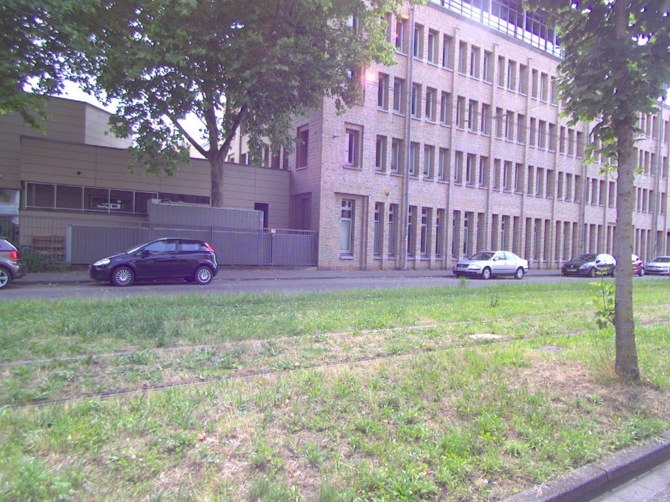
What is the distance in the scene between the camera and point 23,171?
701 inches

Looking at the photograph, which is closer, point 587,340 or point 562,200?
point 587,340

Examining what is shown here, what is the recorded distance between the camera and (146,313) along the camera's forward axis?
7513mm

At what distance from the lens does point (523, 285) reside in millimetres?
16471

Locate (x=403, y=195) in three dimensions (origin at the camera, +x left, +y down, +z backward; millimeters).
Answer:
(-3847, -3032, -25809)

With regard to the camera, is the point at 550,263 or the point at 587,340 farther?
the point at 550,263

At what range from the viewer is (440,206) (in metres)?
28.0

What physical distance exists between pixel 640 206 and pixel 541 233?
15476 millimetres

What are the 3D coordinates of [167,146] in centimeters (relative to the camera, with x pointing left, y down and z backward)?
(571, -343, -1494)

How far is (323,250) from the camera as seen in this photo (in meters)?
22.8

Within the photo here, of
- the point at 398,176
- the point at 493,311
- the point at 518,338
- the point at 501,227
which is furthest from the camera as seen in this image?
the point at 501,227

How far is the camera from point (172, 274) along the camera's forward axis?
14.2 metres

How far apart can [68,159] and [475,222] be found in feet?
78.2

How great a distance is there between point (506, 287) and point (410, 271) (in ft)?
24.9

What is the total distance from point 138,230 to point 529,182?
88.4 feet

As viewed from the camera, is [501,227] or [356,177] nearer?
[356,177]

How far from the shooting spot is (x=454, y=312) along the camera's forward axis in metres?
9.21

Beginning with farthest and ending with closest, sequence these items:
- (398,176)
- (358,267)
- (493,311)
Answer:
(398,176), (358,267), (493,311)

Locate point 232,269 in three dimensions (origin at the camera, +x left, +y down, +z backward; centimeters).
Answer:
(440, 75, -1902)

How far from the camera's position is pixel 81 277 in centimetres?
1415

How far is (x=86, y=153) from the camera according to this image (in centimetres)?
1914

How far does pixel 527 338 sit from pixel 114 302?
752cm

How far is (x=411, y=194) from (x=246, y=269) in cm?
1151
